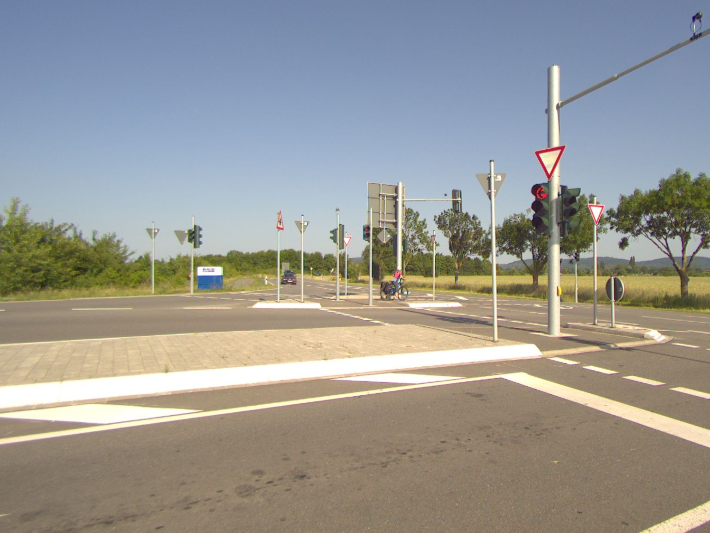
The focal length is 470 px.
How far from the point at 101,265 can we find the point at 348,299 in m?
24.8

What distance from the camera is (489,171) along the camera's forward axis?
27.9 ft

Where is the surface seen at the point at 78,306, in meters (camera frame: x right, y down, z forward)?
(-7.66, 1.07, 13.76)

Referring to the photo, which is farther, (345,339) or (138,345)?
(345,339)

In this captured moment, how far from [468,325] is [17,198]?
2918 centimetres

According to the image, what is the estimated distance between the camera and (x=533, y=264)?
45.1m

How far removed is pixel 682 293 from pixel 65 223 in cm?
4428

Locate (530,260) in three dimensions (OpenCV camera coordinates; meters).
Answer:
(17.25, -0.61, 44.61)

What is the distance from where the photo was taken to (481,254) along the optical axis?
5592 centimetres

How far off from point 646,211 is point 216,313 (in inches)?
1373

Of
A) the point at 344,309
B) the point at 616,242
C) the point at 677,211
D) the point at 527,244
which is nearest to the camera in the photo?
the point at 344,309

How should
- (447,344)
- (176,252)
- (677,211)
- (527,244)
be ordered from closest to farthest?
(447,344) < (677,211) < (527,244) < (176,252)

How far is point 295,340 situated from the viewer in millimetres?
7999

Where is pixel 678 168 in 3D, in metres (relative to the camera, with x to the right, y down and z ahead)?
(22.40, -6.50, 30.49)

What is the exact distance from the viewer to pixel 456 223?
2181 inches

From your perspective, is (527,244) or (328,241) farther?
(527,244)

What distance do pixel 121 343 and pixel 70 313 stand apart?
6047 millimetres

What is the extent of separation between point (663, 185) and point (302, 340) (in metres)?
32.1

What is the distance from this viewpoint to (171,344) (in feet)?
24.6

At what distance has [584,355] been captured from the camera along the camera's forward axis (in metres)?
7.66

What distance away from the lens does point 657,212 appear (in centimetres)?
3629

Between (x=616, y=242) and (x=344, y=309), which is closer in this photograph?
(x=344, y=309)

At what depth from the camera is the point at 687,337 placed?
9.95 m
